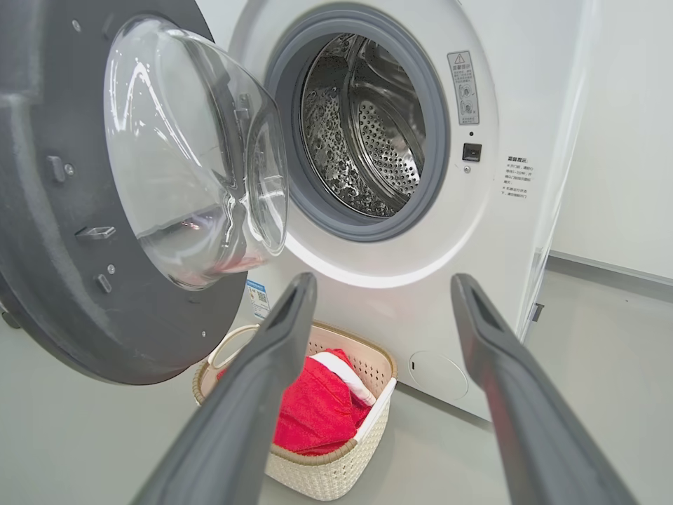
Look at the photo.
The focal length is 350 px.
(1) Can you tell me which is farther away, the surface at (665, 250) or the surface at (556, 152)?
Solution: the surface at (665, 250)
(2) Can you tell me which is farther away, the surface at (435, 431) or the surface at (31, 302)?
Solution: the surface at (435, 431)
(3) Can you tell me which is farther away, the surface at (449, 63) or the surface at (599, 125)?
Solution: the surface at (599, 125)
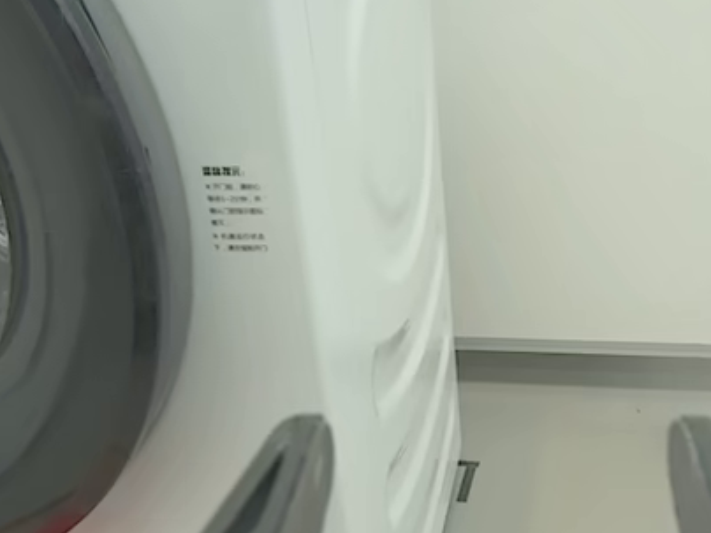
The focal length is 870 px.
(4) Can you tell me which is farther away, the surface at (676, 312) or the surface at (29, 166)?
Solution: the surface at (676, 312)
(5) Can you tell me which is farther away, the surface at (396, 289) or the surface at (472, 74)?
Solution: the surface at (472, 74)
(6) Can you tell me which is farther away, the surface at (428, 201) or the surface at (284, 333)?
Solution: the surface at (428, 201)
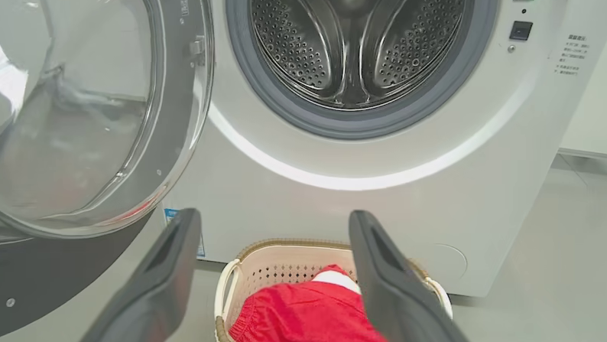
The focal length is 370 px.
(7) Can you tell me which is farther away, the surface at (146, 99) or the surface at (586, 68)?
Solution: the surface at (586, 68)
(8) Can you tell me which is farther away, the surface at (564, 180) or the surface at (457, 118)?
Solution: the surface at (564, 180)
(9) Can you tell me which is farther away, the surface at (487, 89) or the surface at (286, 190)?
Solution: the surface at (286, 190)
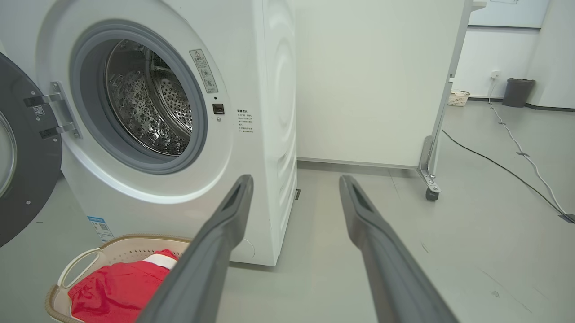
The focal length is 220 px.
(10) Can you tell me which is farther away, the surface at (170, 256) or the surface at (423, 215)?
Solution: the surface at (423, 215)
(11) Can you tell me which is farther away, the surface at (356, 121) or the surface at (272, 211)?
Solution: the surface at (356, 121)
(12) Can you tell me which is farther away, the surface at (470, 138) or the surface at (55, 220)?
Solution: the surface at (470, 138)
